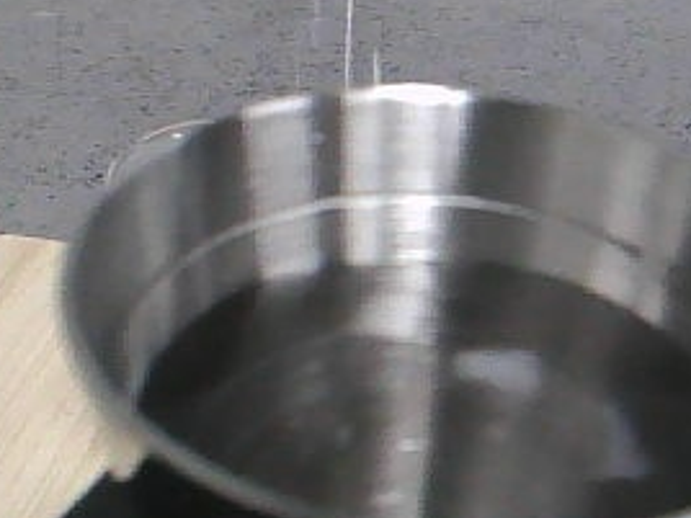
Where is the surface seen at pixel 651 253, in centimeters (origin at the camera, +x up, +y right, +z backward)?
(0.0, 3.1, -13.0)

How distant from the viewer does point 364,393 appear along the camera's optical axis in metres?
0.135

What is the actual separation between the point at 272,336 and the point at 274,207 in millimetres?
13

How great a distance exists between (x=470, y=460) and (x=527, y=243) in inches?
0.92

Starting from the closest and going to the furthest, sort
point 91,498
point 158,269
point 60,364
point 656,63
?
point 91,498, point 158,269, point 60,364, point 656,63

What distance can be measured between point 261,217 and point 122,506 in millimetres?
45

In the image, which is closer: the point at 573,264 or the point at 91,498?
the point at 91,498

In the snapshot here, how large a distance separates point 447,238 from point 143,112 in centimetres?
30.5

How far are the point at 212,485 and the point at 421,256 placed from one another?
0.062m

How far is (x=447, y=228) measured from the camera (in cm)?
13.8

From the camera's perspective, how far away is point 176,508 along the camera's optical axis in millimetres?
84

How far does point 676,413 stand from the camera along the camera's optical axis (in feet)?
0.411

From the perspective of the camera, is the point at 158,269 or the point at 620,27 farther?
the point at 620,27

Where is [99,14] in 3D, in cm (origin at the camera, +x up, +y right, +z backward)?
(9.5, -9.6, -49.5)

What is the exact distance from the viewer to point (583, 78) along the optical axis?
46.7cm

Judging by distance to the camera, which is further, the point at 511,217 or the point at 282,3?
the point at 282,3

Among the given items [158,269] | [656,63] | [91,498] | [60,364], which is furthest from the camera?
[656,63]

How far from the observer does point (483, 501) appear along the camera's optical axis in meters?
0.130

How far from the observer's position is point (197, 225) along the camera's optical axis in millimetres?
127

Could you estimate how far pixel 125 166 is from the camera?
390 millimetres

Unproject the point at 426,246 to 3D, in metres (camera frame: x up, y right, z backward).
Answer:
(0.001, 0.009, -0.138)

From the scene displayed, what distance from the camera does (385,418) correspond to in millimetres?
134

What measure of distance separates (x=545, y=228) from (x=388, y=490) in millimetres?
32
